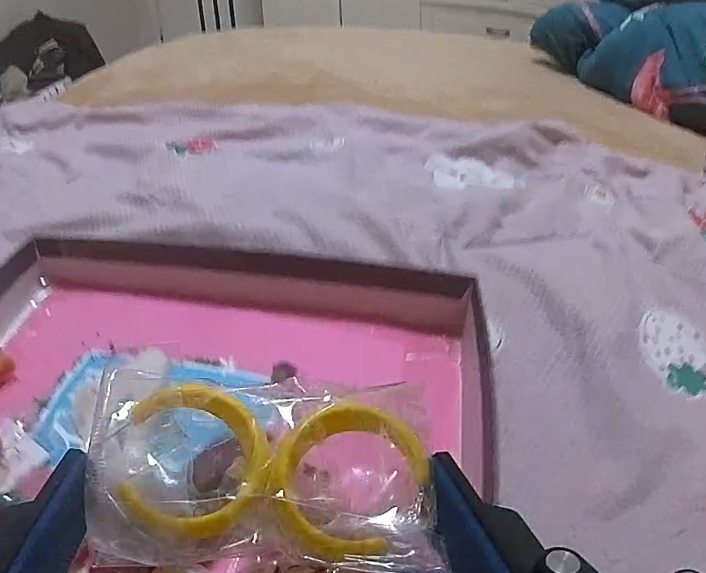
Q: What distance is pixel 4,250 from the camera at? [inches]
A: 13.4 inches
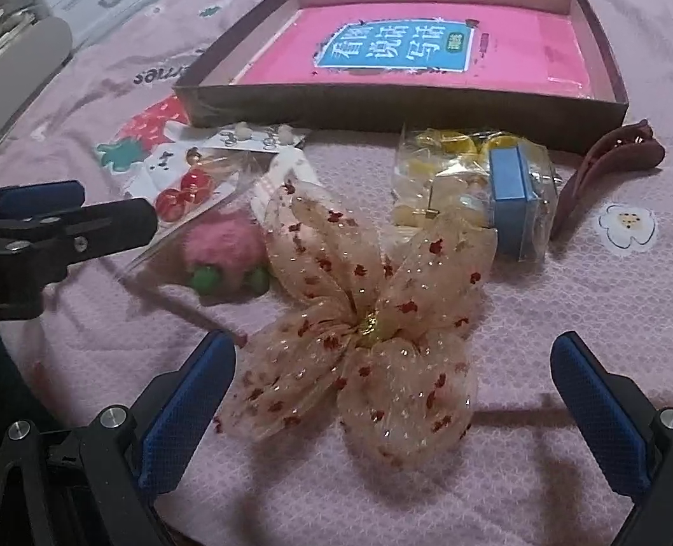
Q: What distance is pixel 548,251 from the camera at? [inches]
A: 6.1 inches
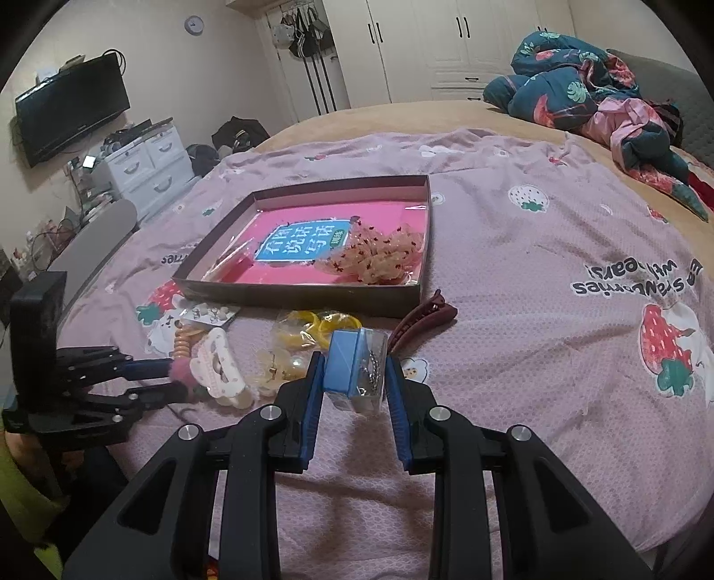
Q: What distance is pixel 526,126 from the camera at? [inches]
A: 27.9 inches
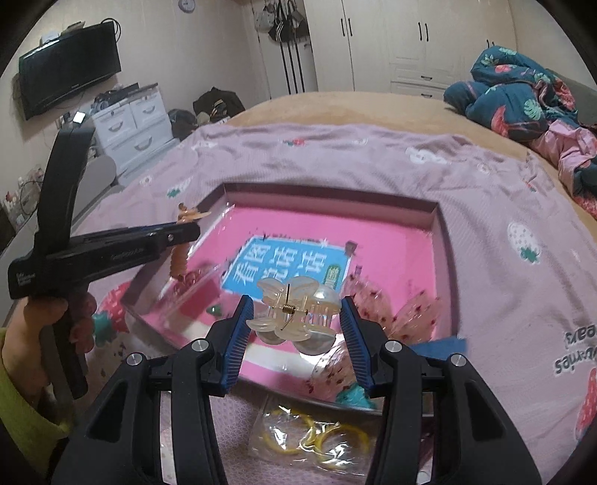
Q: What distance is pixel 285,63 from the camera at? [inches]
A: 94.5 inches
